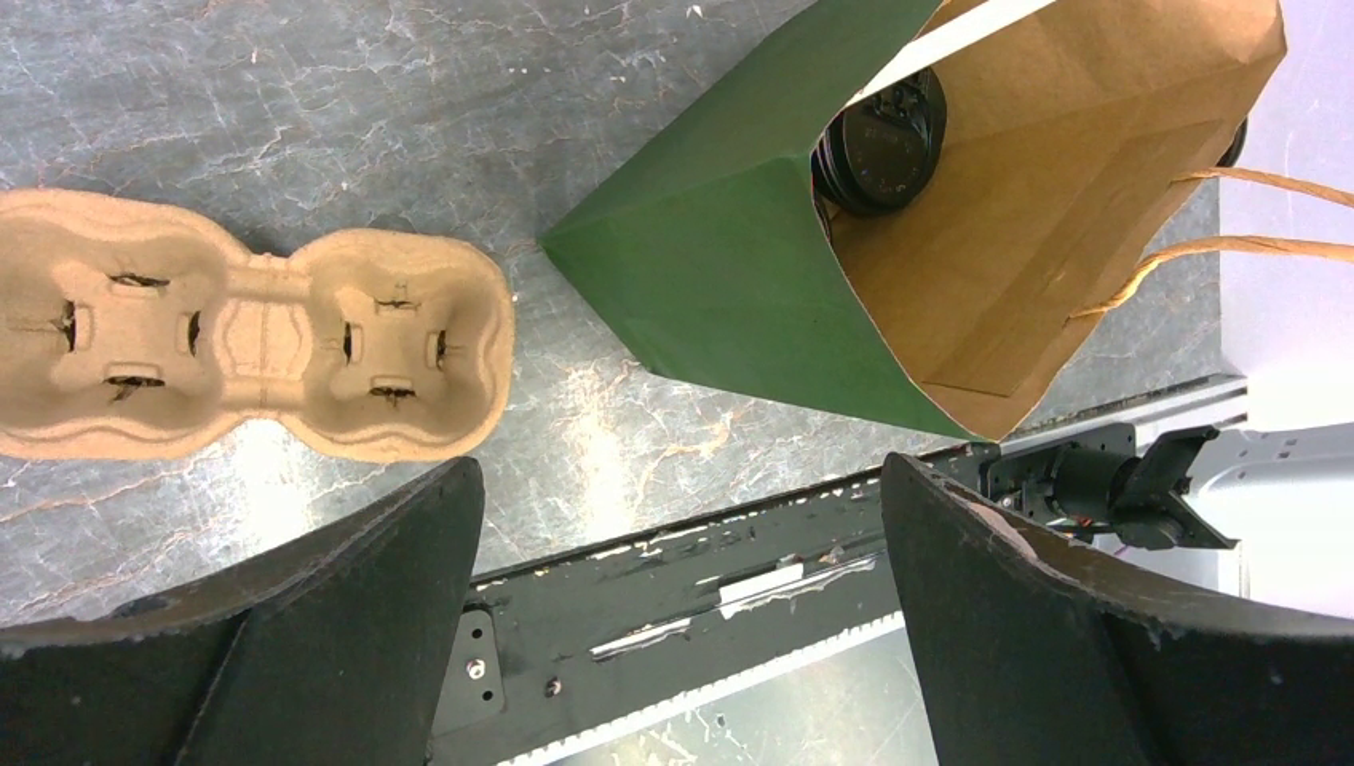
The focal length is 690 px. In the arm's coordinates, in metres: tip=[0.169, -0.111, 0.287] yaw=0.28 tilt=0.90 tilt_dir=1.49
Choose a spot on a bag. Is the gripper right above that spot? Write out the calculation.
Bag: pixel (904, 331)
Spot straight below the gripper: (507, 401)
Error right in the image ≈ 0.149 m
Error up in the image ≈ 0.032 m
Image right, in the arm's axes = (cos(yaw), sin(yaw)) = (cos(0.28), sin(0.28)) = (0.961, 0.276)
Image up, in the arm's axes = (-sin(yaw), cos(yaw)) = (-0.276, 0.961)
Move = error right * image right + error up * image up = 0.149 * (0.961, 0.276) + 0.032 * (-0.276, 0.961) = (0.134, 0.072) m
Target = tip + move = (0.169, -0.111) + (0.134, 0.072) = (0.303, -0.039) m
Length of the move = sqrt(0.134^2 + 0.072^2) = 0.152 m
Lined up (within 0.02 m)? 0.152 >= 0.02, so no
